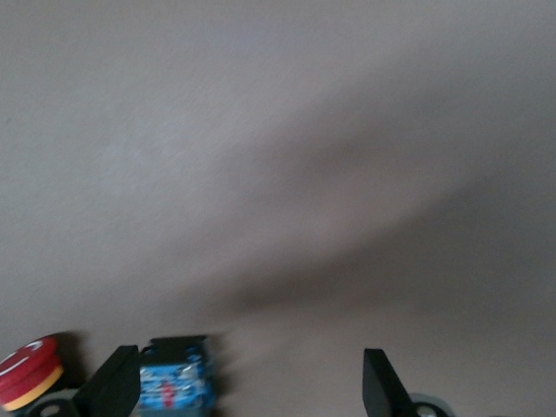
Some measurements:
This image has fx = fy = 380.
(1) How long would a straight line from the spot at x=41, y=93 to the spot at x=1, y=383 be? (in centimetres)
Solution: 14.7 cm
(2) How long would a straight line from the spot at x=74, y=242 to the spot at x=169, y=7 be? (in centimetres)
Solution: 12.9 cm
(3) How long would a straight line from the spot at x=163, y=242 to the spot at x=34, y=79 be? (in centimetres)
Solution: 10.2 cm
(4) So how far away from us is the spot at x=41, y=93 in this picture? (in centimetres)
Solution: 19.1 cm
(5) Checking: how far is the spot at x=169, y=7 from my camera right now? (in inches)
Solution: 7.1 in
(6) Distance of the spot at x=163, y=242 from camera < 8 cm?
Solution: no
